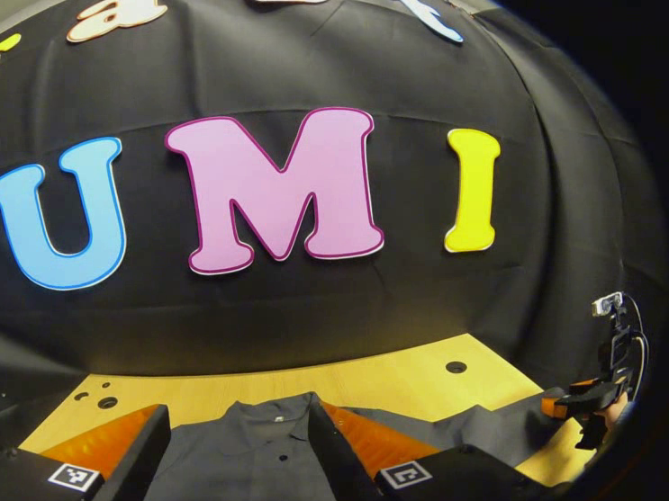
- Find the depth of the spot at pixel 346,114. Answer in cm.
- about 46.6 centimeters
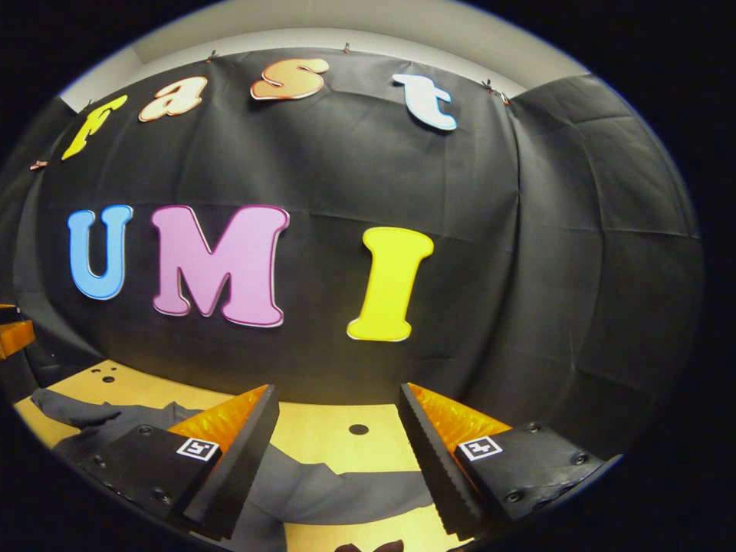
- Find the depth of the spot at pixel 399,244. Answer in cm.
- about 55.9 centimeters
